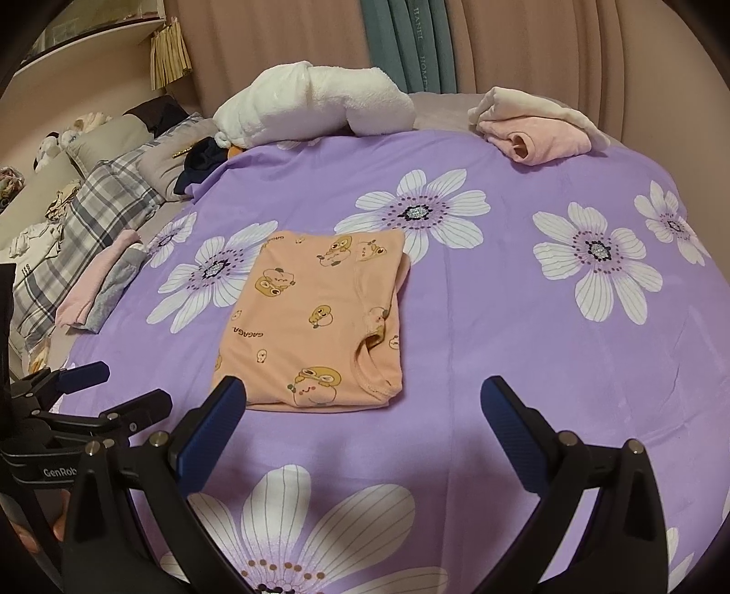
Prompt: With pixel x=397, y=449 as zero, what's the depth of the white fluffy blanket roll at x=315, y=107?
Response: 28.4 centimeters

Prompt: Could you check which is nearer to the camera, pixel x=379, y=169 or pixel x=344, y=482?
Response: pixel x=344, y=482

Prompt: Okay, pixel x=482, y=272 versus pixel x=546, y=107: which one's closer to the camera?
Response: pixel x=482, y=272

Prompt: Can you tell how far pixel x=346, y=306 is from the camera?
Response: 26.3 centimeters

